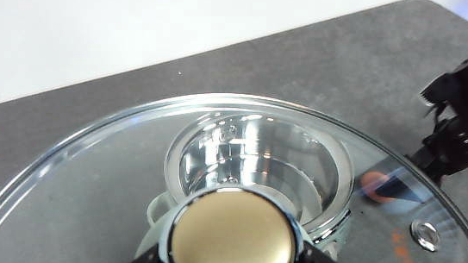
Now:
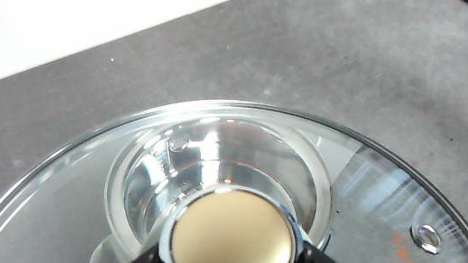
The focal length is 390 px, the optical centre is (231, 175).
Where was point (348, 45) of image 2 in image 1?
[390, 74]
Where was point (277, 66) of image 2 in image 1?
[322, 87]
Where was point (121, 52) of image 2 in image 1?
[188, 67]
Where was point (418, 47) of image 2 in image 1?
hidden
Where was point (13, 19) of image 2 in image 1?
[105, 33]
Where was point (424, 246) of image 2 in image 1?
moved
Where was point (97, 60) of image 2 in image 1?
[167, 73]
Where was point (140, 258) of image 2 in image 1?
on the gripper
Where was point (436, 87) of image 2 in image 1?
out of view
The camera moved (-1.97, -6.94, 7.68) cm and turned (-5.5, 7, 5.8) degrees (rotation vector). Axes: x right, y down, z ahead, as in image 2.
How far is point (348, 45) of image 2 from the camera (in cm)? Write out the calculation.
In image 1: (390, 74)
Lens distortion: small
With the camera's turn undone = (390, 74) rotated by (5.5, -7, -5.8) degrees = (328, 25)
Disparity in x = 328 - 348 = -20 px
Pixels from centre = 328 - 231 = 97 px
Depth = (focal length * move right - pixels from centre * move ahead) / disparity = (390 * (-1.97) - 97 * 7.68) / (-20) = (-768.3 - 744.96) / (-20) = -1513.26 / (-20) = 75.7 cm
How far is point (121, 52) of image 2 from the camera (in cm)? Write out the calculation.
In image 1: (188, 67)
Lens distortion: small
With the camera's turn undone = (188, 67) rotated by (5.5, -7, -5.8) degrees = (123, 30)
Disparity in y = 30 - 52 = -22 px
Pixels from centre = 30 - 175 = -145 px
Depth = (focal length * move down - pixels from centre * move ahead) / disparity = (390 * (-6.94) - (-145) * 7.68) / (-22) = (-2706.6 - (-1113.6)) / (-22) = -1593 / (-22) = 72.4 cm
